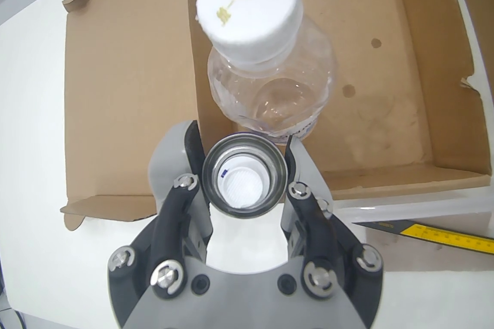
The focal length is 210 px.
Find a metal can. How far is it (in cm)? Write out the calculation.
Location: (245, 172)
Edges: (231, 215), (258, 135)
Size in pixels = √((258 - 231)² + (215 - 135)²) = 84 px
True size ≈ 4.4 cm
Depth = focal length × true size / size in pixels = 210 × 4.4 / 84 = 11.0 cm
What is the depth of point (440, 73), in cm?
16.9
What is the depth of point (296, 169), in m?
0.11
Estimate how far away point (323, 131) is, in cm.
21.8
